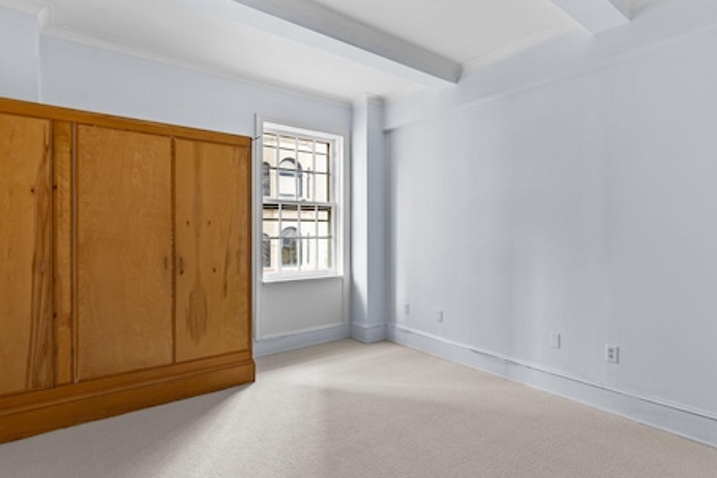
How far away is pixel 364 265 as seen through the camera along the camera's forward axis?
473 centimetres

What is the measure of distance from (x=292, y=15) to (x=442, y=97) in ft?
6.02

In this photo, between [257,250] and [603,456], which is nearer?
[603,456]

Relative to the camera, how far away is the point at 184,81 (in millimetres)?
3818

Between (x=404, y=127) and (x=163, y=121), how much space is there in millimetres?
2338

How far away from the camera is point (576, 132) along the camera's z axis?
3064 mm

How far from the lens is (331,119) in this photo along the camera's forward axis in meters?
4.77

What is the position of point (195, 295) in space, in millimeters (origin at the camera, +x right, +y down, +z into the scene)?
(-1197, 413, 3225)

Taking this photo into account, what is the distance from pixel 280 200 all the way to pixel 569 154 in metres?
2.72

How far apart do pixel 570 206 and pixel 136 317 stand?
10.4 feet

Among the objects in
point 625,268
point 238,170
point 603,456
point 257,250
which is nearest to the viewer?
point 603,456

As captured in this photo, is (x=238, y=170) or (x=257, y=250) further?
(x=257, y=250)

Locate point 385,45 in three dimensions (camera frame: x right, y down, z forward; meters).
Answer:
(0.21, -1.49, 3.30)

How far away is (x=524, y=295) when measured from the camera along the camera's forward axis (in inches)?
136

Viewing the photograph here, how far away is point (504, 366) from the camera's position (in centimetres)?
361

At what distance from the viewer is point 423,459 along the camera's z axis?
2299 mm

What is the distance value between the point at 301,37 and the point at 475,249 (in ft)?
7.43

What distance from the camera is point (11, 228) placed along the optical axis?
2.55m

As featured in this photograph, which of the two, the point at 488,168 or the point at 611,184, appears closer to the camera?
the point at 611,184

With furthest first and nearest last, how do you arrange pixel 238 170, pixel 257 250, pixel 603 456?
pixel 257 250 > pixel 238 170 > pixel 603 456

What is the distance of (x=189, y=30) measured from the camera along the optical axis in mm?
3205

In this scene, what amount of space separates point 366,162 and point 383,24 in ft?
5.66

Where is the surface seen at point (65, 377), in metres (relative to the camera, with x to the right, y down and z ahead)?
(-1.79, 0.85, 2.71)
